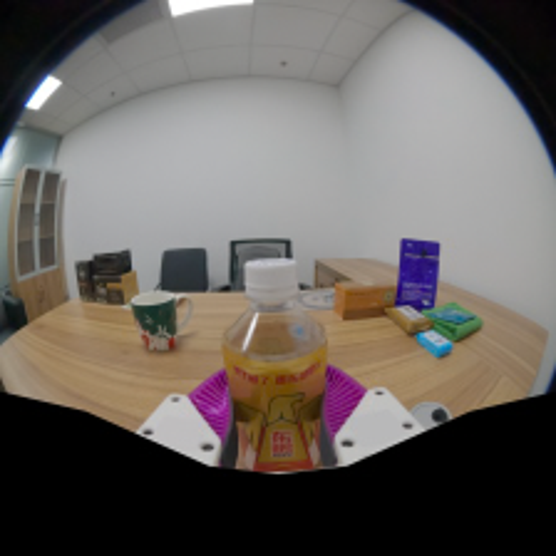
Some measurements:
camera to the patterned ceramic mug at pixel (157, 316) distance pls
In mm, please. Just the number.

322

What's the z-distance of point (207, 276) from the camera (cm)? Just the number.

153.4

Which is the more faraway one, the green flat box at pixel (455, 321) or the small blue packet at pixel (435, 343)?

green flat box

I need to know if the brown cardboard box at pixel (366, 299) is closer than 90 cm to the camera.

Yes.

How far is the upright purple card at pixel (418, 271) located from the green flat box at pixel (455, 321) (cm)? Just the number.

18.8

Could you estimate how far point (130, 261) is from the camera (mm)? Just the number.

589

